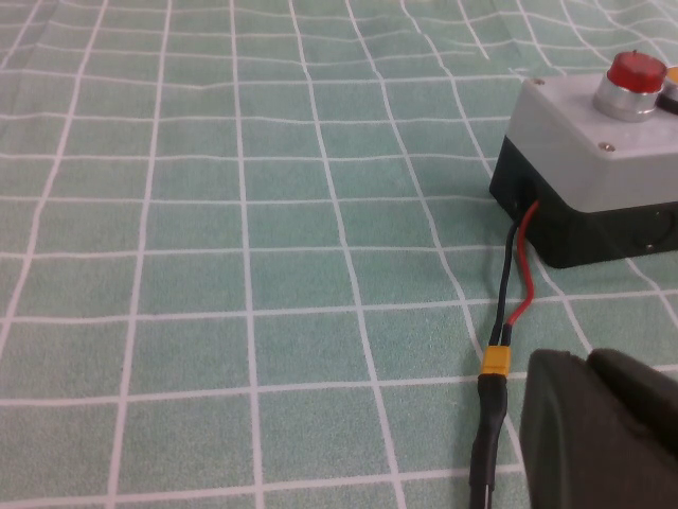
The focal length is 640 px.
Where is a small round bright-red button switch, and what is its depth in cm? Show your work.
Pixel: (637, 71)
Edge pixels: (612, 63), (662, 81)
Size in the image = √((662 − 612)² + (81 − 63)²) = 53 px
Physical size ≈ 2.3 cm
Depth = focal length × physical size ÷ size in the image = 640 × 2.3 ÷ 53 = 27.8 cm
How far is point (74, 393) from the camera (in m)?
0.244
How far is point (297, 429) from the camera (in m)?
0.240
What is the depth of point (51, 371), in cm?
25.0
